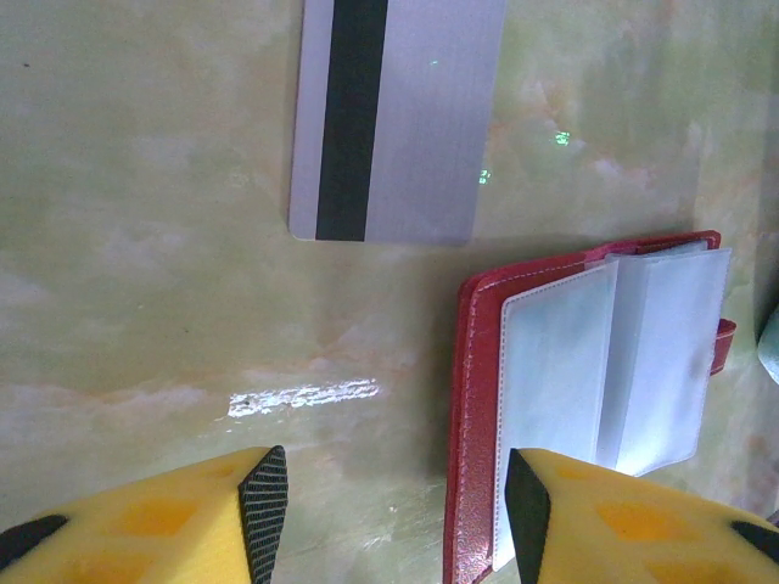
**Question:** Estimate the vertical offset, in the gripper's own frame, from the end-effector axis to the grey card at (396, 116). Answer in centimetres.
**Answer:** Up 5.4 centimetres

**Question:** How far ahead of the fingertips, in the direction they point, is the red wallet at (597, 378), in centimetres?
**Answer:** 6.3 centimetres

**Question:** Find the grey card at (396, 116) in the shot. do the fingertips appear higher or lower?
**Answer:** Lower

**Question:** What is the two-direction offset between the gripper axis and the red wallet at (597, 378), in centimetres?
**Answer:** Right 7.0 centimetres, then down 3.5 centimetres

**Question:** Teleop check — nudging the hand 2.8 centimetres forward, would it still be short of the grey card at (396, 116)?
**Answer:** Yes

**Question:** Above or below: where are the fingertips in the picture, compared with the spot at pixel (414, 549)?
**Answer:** Above

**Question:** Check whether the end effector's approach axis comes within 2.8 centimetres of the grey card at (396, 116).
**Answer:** No

